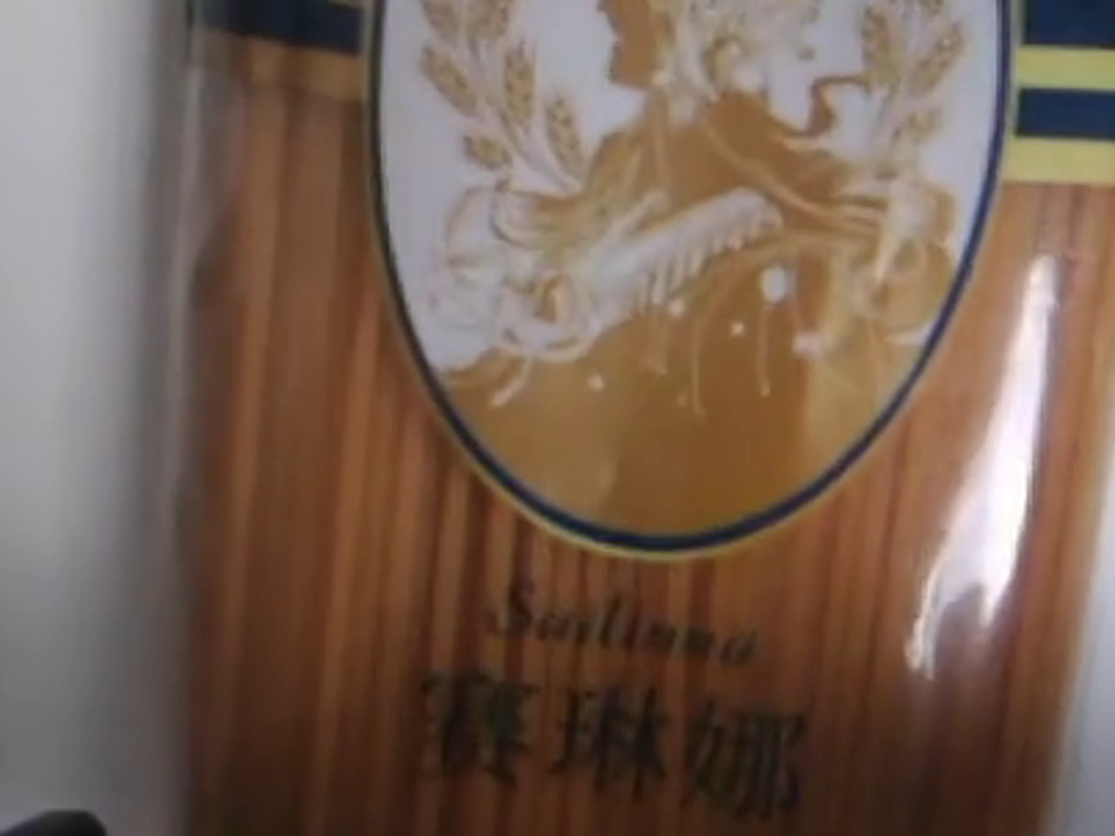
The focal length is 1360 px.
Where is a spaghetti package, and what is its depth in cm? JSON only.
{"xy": [655, 357], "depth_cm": 11.8}
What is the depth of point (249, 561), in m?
0.125
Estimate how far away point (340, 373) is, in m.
0.120
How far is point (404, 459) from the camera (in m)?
0.121
